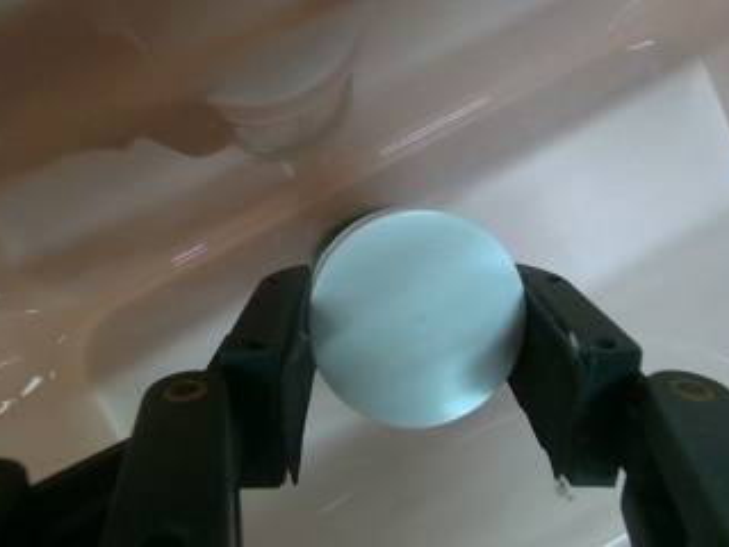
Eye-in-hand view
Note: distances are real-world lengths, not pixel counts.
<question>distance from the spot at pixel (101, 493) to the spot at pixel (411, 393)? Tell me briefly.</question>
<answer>The distance is about 0.050 meters.</answer>
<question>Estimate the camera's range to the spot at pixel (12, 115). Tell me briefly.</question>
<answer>Somewhere near 0.126 meters.</answer>
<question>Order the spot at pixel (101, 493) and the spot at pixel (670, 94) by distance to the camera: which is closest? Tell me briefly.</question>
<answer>The spot at pixel (101, 493) is nearer.</answer>
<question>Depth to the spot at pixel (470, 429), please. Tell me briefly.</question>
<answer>The depth is 0.152 meters.</answer>
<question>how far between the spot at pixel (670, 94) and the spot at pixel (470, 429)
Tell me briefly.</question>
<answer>About 0.117 meters.</answer>
